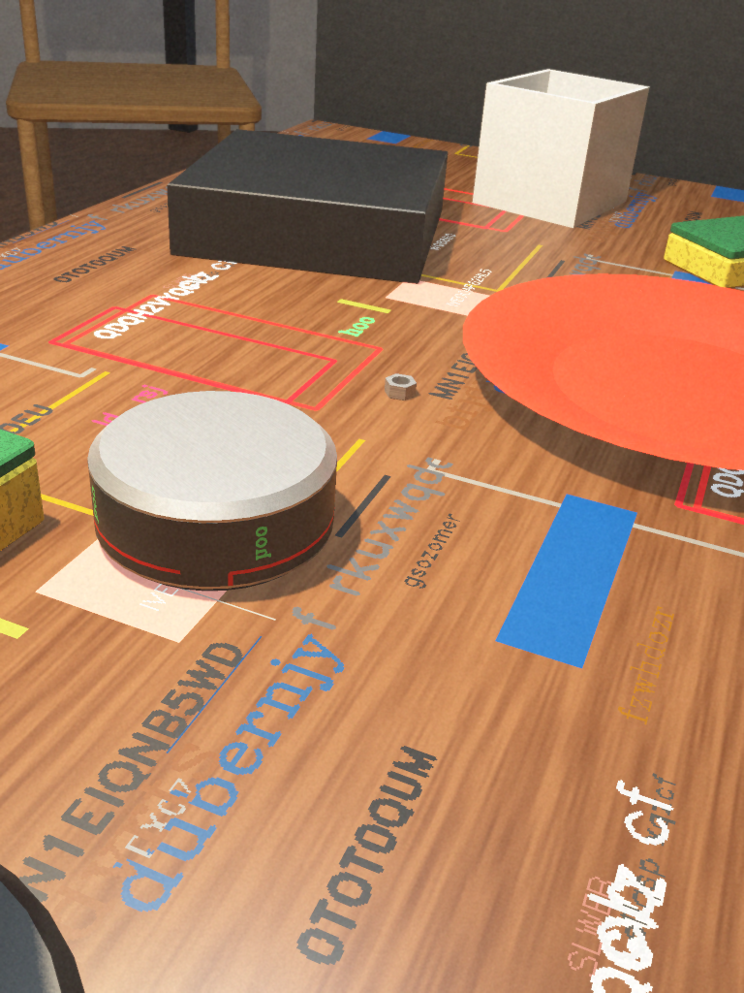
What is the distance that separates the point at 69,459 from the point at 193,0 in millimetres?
3370

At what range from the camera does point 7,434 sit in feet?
1.10

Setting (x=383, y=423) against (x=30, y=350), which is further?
(x=30, y=350)

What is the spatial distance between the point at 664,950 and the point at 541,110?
0.58 meters

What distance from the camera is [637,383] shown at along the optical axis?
0.47 metres

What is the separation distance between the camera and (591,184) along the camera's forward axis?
0.69m

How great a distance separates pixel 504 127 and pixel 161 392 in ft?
1.24

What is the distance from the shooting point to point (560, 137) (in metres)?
0.67

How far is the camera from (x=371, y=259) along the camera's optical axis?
575mm

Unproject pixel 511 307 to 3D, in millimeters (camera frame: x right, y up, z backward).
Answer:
(72, 98, -512)

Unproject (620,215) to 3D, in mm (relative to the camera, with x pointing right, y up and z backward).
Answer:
(184, 208, -728)

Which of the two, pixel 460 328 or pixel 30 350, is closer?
pixel 30 350

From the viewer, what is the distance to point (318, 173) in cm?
61.1

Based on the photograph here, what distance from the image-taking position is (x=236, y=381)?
457 mm

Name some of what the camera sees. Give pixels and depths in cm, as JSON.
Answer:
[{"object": "nut", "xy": [400, 387], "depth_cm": 44.8}, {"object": "box", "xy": [310, 205], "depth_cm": 56.4}]

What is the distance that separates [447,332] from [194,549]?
25.4cm

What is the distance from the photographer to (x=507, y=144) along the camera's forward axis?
697mm

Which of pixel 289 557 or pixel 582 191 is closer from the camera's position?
pixel 289 557
